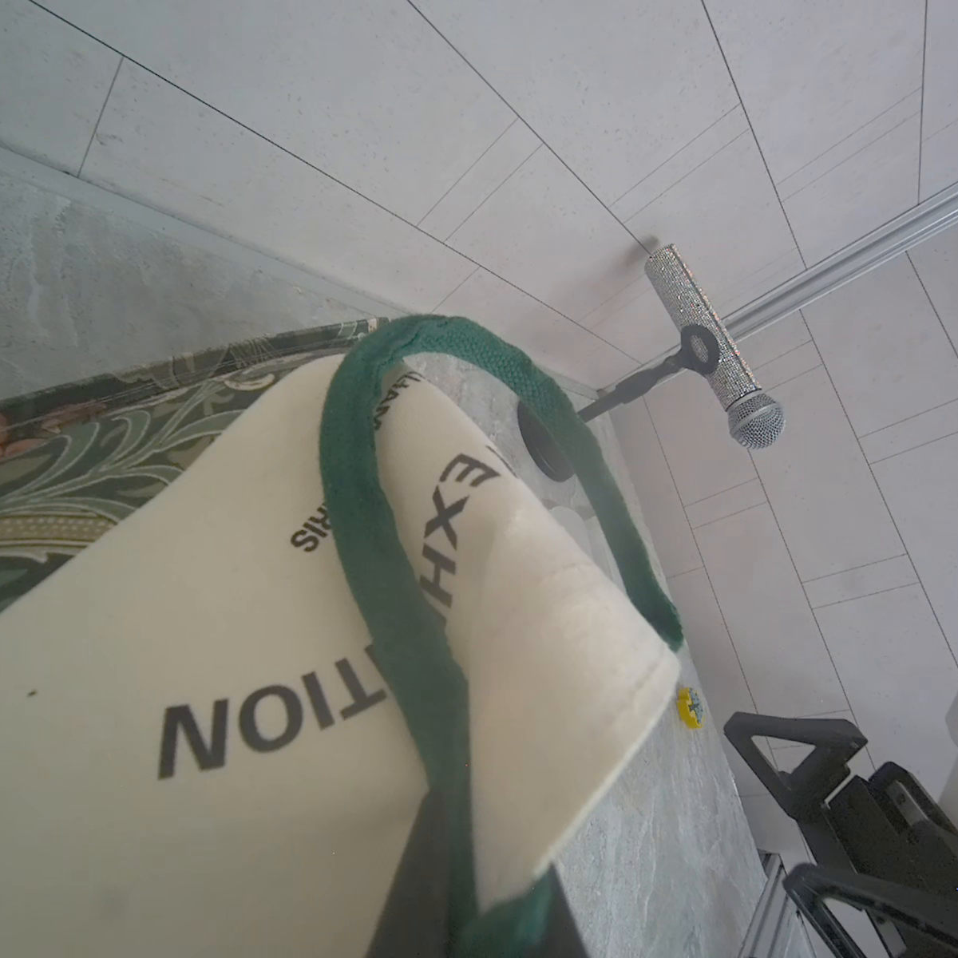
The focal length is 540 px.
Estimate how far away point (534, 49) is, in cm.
36.4
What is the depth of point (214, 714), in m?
0.12
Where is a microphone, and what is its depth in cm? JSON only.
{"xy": [755, 417], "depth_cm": 51.4}
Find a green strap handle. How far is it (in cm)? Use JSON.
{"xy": [346, 473], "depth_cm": 13.2}
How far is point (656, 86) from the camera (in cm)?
41.8
